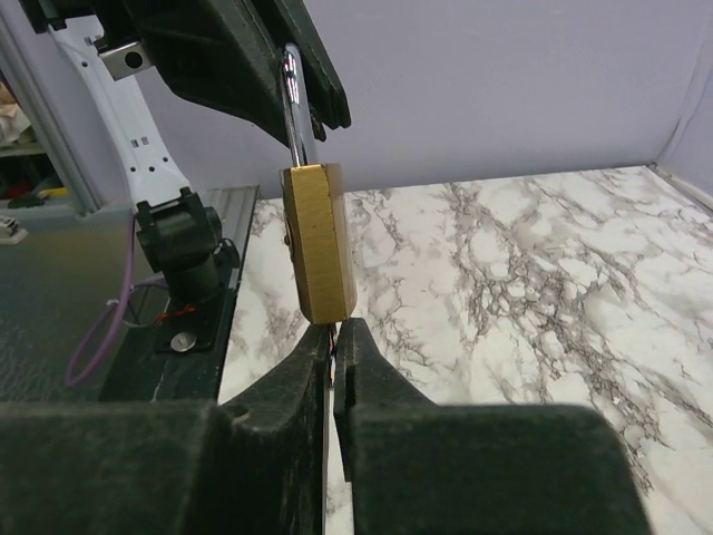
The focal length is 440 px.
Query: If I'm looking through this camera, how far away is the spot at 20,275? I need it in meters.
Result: 0.637 meters
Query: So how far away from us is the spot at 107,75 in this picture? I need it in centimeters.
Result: 43.9 centimeters
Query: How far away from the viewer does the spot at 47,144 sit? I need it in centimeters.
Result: 69.1 centimeters
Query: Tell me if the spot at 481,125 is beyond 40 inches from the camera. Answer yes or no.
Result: no
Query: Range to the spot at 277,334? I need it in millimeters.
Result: 521 millimeters
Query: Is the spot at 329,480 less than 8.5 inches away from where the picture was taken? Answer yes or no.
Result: yes
